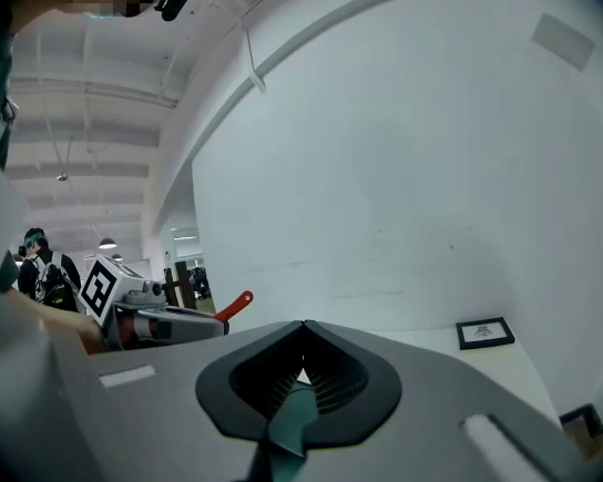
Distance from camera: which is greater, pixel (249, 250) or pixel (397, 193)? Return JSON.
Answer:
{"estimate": "pixel (249, 250)"}
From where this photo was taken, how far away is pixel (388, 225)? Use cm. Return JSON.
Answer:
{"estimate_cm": 47.0}
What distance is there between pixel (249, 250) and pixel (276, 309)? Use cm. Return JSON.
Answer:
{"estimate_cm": 33.9}
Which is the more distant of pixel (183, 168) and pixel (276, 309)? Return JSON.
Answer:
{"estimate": "pixel (183, 168)"}
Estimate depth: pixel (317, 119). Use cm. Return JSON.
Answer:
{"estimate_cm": 56.5}
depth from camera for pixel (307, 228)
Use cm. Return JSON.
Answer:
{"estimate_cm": 64.6}
